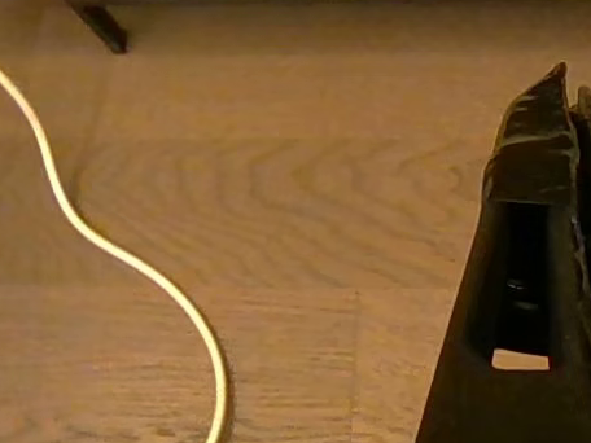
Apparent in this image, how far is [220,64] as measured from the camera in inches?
31.90

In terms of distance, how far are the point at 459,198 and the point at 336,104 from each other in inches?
5.67

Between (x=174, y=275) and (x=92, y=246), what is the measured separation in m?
0.076

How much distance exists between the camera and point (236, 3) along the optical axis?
824 mm

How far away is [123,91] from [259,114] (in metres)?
0.128

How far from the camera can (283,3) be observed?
0.816 meters

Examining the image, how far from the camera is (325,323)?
2.376ft

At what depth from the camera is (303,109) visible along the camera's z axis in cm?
78.2

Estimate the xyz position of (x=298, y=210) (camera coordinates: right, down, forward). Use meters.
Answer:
(0.005, -0.010, 0.756)

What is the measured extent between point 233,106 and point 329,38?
109 millimetres

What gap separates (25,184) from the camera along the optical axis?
0.811 meters

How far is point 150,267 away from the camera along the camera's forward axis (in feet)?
2.499

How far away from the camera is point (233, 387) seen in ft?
2.375

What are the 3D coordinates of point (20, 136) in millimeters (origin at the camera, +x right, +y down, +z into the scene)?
(-239, -79, 825)

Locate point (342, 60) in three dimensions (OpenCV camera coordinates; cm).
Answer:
(4.5, -15.0, 78.8)

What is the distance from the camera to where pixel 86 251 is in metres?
0.781

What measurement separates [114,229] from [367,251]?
21.9cm

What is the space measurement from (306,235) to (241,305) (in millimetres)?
78
